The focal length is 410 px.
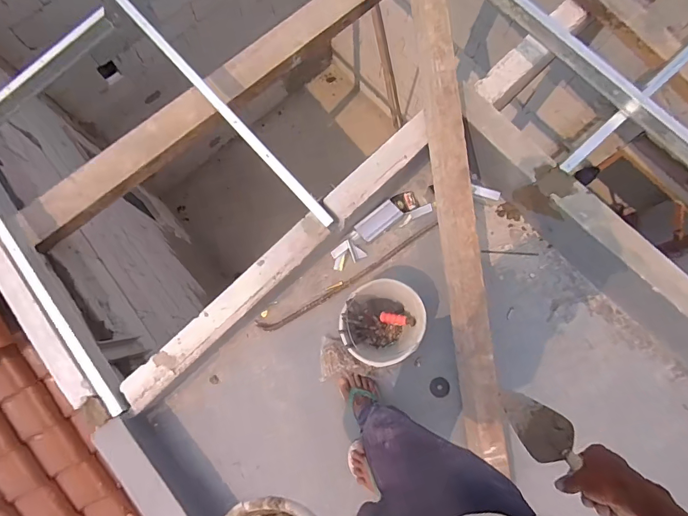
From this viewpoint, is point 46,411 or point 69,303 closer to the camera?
point 69,303

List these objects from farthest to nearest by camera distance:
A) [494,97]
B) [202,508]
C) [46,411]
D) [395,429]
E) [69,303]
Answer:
1. [46,411]
2. [494,97]
3. [69,303]
4. [202,508]
5. [395,429]

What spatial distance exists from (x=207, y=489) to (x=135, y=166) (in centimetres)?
110.1

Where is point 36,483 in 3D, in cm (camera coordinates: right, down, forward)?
(-162.5, 119.5, 218.2)

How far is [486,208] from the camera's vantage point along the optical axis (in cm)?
139.9

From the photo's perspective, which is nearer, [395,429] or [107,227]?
[395,429]

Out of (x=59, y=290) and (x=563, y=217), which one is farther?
(x=59, y=290)

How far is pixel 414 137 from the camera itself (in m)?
1.250

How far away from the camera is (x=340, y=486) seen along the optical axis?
1205 millimetres

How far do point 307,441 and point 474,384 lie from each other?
20.80 inches

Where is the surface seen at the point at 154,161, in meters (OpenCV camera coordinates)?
(-0.701, -0.356, 1.517)

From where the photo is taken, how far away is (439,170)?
1.186 metres

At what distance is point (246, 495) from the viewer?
1196mm

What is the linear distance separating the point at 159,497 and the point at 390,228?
1030mm

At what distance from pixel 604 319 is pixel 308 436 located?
995 mm

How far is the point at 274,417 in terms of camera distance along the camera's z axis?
1267 millimetres

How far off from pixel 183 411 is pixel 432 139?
1105 millimetres

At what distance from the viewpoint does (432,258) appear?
1376 millimetres

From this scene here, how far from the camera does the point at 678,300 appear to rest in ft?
3.622

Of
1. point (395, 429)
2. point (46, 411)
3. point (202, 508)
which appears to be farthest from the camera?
point (46, 411)

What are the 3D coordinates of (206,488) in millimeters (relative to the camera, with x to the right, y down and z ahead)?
(-393, 659, 1176)

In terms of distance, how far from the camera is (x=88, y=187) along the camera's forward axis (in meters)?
1.426

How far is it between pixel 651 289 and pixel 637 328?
0.680ft
